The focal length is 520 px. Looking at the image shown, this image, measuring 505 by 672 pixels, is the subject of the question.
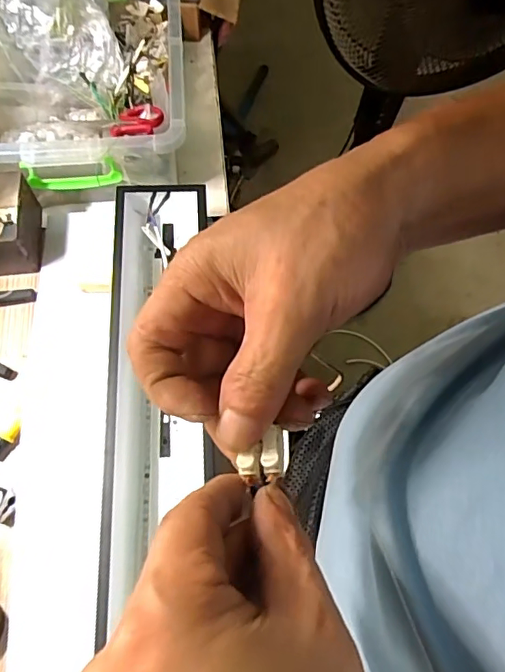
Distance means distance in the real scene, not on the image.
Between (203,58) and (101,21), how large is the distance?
186 millimetres

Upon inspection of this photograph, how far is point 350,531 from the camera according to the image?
9.60 inches

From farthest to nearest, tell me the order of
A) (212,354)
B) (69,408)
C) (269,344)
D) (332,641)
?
1. (69,408)
2. (212,354)
3. (269,344)
4. (332,641)

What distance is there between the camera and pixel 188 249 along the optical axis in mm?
205

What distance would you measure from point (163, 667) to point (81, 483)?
435 millimetres

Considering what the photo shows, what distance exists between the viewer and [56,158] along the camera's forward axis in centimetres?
59.8

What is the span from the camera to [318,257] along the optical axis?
7.18 inches

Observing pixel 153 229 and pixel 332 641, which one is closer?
pixel 332 641

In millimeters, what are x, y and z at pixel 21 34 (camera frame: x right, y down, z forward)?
(-295, -386, 666)

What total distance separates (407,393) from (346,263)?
0.090 m

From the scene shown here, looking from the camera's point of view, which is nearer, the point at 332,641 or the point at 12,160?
the point at 332,641

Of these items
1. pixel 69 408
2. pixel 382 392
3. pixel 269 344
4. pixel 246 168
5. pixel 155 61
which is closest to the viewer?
pixel 269 344

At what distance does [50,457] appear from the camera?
53.5cm

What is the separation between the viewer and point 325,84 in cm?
166.7

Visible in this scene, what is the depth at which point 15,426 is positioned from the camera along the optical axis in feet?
1.785

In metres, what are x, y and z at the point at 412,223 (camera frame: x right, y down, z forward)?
(0.067, -0.047, 0.216)

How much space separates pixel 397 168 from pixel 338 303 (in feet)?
0.193

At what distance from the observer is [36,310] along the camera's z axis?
60.8 centimetres

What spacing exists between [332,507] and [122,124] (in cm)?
54.2

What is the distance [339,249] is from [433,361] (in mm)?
123

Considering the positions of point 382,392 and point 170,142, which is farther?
point 170,142

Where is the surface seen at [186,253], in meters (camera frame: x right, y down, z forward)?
(-0.026, -0.033, 0.206)

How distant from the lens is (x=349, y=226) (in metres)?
0.186
